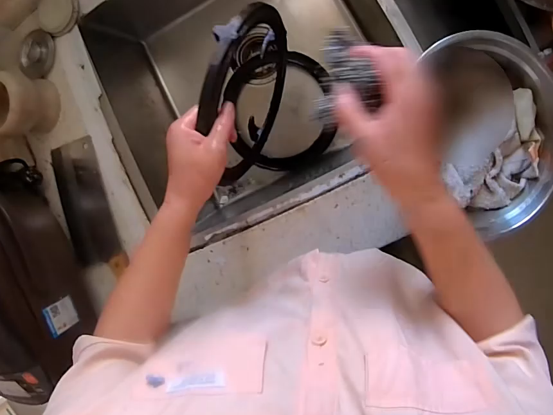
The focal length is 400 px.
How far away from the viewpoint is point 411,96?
281 mm

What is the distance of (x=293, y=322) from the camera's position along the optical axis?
1.141 feet

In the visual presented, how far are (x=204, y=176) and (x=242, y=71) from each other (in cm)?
39.2

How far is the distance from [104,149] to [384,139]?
436 millimetres

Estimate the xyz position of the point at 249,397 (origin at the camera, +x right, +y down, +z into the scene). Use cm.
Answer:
(-1.4, 13.5, 25.6)

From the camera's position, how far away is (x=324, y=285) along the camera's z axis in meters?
0.390

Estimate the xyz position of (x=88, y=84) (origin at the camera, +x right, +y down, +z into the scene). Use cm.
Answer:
(-28.7, -18.6, 53.7)

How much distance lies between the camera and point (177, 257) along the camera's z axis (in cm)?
38.9

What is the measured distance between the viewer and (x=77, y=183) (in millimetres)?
566

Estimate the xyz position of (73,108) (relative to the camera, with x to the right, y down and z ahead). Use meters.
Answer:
(-0.317, -0.151, 0.545)

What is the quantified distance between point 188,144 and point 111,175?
257mm

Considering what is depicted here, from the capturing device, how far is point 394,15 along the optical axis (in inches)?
17.69

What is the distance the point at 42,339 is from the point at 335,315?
384 millimetres

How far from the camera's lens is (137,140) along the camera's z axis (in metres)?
0.589

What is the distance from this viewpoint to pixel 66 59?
1.745 ft

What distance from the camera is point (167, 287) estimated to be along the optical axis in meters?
0.391
